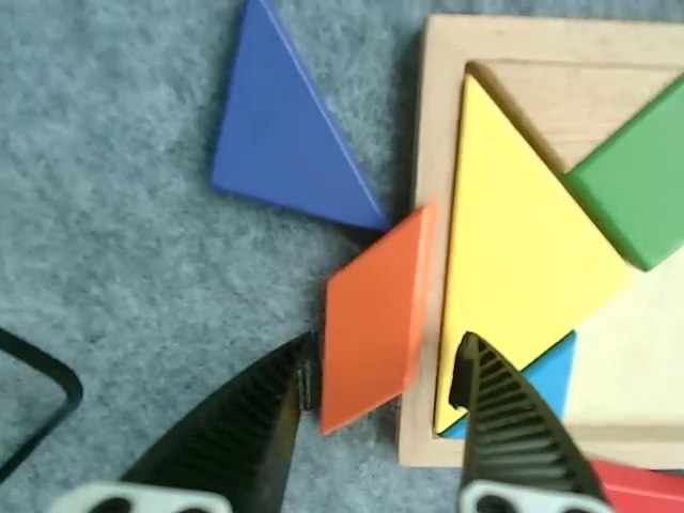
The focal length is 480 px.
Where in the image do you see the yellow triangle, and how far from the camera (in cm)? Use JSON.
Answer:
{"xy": [513, 258], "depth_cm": 12.2}

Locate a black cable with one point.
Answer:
[71,386]

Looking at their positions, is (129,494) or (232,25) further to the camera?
(232,25)

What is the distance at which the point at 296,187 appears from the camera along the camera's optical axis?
0.380 feet

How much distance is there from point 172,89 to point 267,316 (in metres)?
0.063

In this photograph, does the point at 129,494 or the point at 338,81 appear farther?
the point at 338,81

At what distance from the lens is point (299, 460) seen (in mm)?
148

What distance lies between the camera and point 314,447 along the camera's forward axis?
5.79 inches

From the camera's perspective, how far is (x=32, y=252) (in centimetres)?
12.8

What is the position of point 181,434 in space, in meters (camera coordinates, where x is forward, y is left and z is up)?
(0.085, 0.031, -0.031)

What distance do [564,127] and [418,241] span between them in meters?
0.043

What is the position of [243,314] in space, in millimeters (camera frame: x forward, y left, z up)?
(135, 31, -16)

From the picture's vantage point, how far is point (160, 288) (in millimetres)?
132

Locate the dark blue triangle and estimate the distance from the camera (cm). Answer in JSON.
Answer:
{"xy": [283, 140], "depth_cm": 11.3}

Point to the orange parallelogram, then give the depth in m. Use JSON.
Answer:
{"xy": [374, 310], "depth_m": 0.118}

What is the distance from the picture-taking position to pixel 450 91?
0.363ft

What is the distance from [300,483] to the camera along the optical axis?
0.495ft

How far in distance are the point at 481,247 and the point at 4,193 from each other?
122 mm

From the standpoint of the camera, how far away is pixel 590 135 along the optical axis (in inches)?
4.49

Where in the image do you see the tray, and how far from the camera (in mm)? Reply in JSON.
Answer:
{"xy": [428, 128], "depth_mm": 113}

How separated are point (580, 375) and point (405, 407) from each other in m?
0.052
